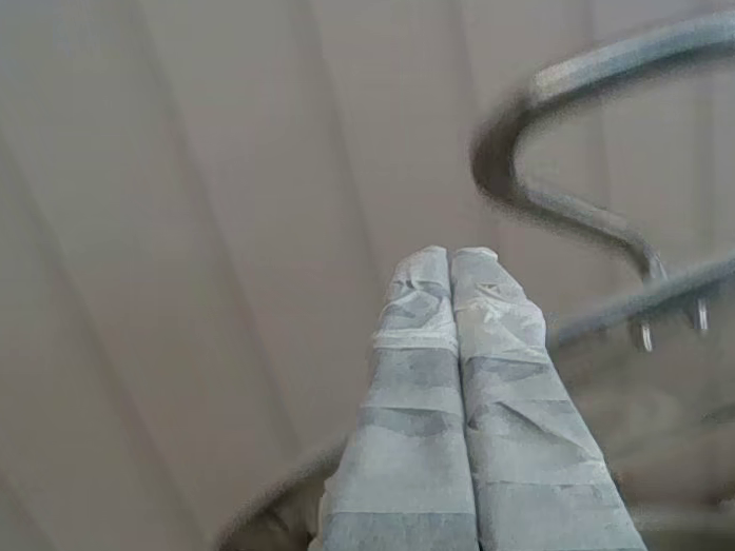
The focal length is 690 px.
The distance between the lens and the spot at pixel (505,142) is 167 mm.
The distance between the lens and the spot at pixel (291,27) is 307 mm.
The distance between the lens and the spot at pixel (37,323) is 324 mm.
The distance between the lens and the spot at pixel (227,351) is 357 mm.
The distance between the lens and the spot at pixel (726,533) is 381 mm.
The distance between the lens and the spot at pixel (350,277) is 362 mm.
